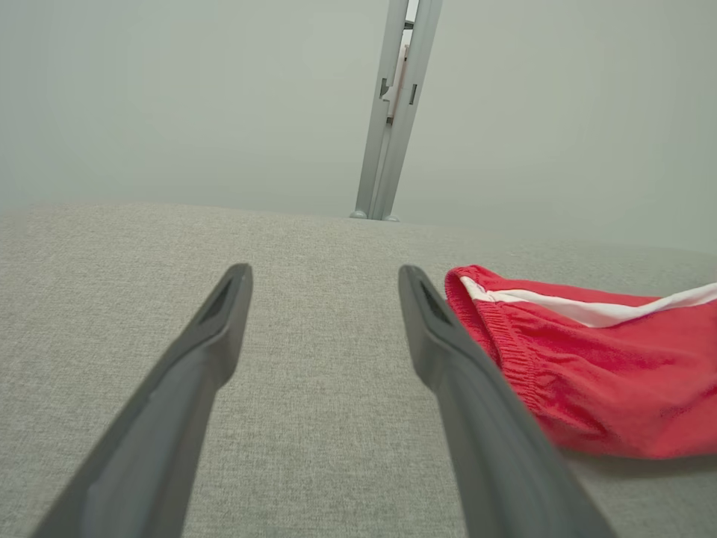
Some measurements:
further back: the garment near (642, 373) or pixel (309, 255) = pixel (309, 255)
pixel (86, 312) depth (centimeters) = 24.4
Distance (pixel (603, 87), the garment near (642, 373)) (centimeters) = 67.4
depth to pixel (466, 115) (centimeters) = 70.1
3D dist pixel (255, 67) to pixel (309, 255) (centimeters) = 44.3
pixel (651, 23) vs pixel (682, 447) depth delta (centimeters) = 44.1
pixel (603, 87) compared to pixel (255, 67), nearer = pixel (255, 67)
